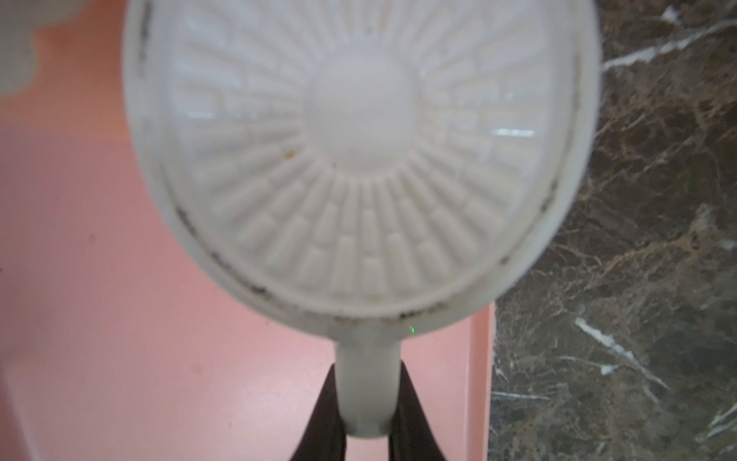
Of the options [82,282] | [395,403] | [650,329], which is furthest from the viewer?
[650,329]

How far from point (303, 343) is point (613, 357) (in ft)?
0.636

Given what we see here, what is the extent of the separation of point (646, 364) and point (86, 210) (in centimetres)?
33.4

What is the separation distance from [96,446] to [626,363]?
32.6 centimetres

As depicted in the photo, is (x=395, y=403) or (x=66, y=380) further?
(x=66, y=380)

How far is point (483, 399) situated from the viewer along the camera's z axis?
14.8 cm

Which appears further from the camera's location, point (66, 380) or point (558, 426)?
point (558, 426)

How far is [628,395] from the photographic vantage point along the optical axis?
16.9cm

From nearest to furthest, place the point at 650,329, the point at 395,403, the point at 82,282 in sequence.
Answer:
the point at 395,403 → the point at 82,282 → the point at 650,329

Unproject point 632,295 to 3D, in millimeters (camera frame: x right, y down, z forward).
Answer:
(161, 38, 157)

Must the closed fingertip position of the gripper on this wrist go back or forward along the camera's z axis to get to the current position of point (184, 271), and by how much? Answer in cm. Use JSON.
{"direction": "forward", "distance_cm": 4.1}

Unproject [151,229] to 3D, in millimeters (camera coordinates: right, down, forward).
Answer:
(-110, 1, 131)

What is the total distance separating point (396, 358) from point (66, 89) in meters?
0.180

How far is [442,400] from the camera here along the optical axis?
157mm

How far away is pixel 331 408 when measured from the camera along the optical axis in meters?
0.070

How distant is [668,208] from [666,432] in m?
0.148

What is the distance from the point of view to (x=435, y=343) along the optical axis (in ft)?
0.493

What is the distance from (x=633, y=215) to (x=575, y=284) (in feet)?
0.160

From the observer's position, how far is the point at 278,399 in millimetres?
151

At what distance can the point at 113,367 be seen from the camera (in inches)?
5.58

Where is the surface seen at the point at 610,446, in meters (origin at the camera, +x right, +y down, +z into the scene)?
(0.165, 0.139, 0.175)

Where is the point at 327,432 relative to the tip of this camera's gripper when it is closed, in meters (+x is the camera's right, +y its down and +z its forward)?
(-0.009, -0.004, -0.032)

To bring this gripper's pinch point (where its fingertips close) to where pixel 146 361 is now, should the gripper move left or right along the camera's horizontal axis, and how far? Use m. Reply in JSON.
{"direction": "left", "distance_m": 0.122}

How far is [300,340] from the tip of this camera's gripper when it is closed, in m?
0.064

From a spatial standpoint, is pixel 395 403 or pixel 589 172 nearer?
pixel 395 403

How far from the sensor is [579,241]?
149mm

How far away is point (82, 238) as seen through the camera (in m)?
0.130
